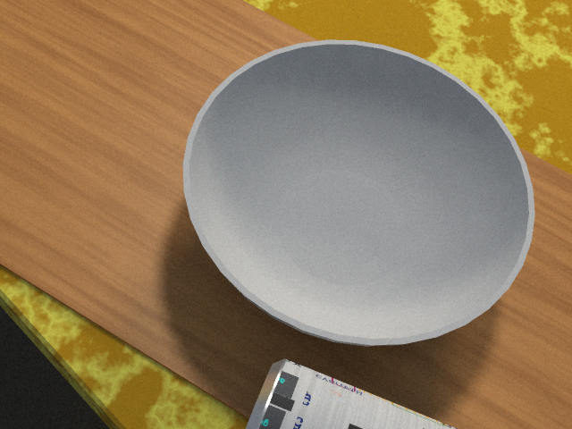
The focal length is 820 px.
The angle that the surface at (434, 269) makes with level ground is 35 deg.
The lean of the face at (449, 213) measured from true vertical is 51 deg.
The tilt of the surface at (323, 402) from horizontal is 21 deg.
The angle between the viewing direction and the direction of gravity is 31 deg.
